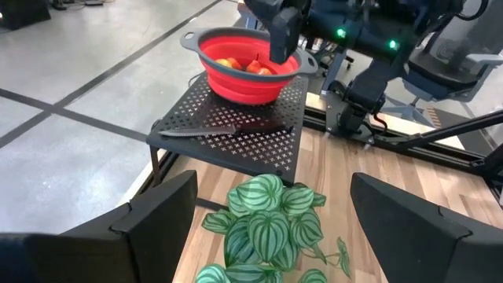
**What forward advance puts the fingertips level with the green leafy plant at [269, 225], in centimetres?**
15.1

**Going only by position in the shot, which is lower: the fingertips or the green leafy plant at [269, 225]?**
The green leafy plant at [269, 225]

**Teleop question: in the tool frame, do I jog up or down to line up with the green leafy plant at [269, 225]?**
down

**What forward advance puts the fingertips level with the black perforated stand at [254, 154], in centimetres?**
24.8

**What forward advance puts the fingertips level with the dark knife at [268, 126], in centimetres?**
29.9

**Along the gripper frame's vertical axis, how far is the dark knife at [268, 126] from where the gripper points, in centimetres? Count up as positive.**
-5.9

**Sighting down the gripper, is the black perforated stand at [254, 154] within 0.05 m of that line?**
No

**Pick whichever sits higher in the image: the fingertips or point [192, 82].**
Point [192, 82]

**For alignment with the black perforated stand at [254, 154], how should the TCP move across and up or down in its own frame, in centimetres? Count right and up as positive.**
(-0.9, -8.6)

